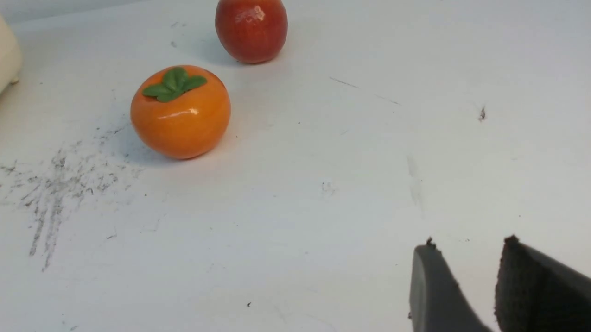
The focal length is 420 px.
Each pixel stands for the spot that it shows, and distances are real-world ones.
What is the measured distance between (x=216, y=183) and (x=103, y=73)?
27.8 cm

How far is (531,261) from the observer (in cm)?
9.5

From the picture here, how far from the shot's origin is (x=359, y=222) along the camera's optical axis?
0.289 meters

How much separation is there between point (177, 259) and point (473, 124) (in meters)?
0.256

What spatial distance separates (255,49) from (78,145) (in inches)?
7.94

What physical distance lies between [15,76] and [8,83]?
0.086ft

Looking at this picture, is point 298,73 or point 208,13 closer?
point 298,73

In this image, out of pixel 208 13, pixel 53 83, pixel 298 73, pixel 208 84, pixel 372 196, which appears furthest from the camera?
pixel 208 13

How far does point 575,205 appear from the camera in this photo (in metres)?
0.272

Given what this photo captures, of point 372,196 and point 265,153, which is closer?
point 372,196

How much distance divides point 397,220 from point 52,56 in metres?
0.533

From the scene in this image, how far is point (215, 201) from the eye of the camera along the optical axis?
32.6 centimetres

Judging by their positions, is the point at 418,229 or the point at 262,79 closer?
the point at 418,229

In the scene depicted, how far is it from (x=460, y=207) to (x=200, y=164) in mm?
211

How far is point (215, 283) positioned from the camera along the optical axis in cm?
27.0

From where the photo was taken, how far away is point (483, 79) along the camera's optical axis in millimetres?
393

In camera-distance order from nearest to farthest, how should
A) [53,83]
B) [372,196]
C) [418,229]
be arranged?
[418,229]
[372,196]
[53,83]

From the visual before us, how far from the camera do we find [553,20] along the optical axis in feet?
1.495

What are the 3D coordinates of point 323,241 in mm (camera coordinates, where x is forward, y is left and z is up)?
(282, -19, -51)

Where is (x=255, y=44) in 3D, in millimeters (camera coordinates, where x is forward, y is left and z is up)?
(450, 42, 129)

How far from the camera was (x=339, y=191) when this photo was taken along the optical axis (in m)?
0.314

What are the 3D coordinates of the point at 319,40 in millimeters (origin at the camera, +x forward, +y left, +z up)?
(503, -29, 149)

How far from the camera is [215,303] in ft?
0.848
